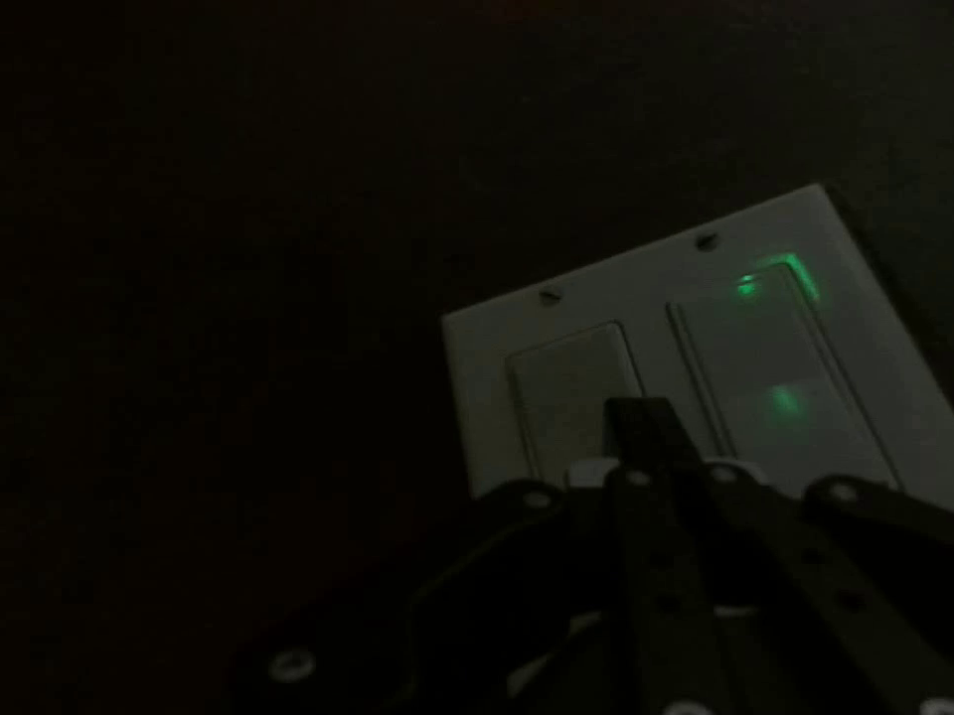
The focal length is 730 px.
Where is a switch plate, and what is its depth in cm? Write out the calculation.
Position in the image: (656, 347)
Opposite edges: (442, 323), (924, 360)
Size in pixels = √((924 − 442)² + (360 − 323)²) = 483 px
Physical size ≈ 12.2 cm
Distance = focal length × physical size / size in pixels = 730 × 12.2 / 483 = 18.4 cm
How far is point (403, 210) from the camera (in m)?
0.24
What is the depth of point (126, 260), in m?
0.27
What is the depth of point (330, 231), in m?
0.24
